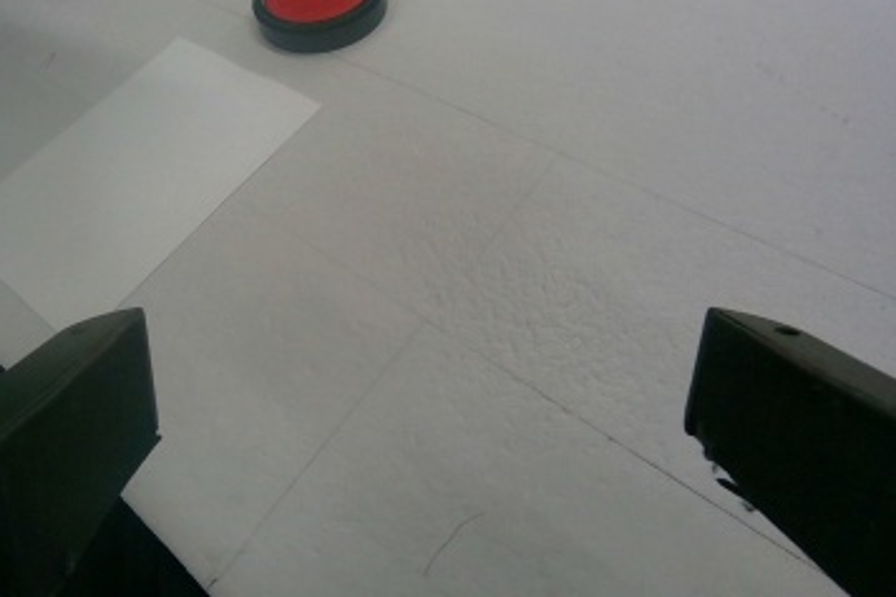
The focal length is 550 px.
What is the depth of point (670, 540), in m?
0.150
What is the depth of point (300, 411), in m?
0.182
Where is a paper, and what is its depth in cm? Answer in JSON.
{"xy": [79, 225], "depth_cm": 23.6}
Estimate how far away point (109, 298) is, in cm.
21.5
